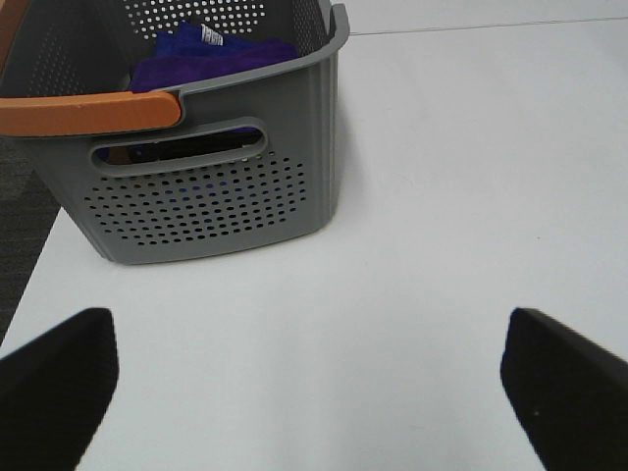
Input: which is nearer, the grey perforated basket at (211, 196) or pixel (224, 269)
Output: grey perforated basket at (211, 196)
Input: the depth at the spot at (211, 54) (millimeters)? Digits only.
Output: 526
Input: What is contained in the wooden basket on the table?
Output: The basket is grey plastic, not wooden; it holds fabric.
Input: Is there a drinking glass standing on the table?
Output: No, there is no drinking glass on the table.
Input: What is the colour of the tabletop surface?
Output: White
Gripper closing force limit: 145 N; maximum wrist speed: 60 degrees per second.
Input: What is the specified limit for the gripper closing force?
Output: 145 N
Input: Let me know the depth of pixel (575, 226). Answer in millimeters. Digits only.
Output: 435
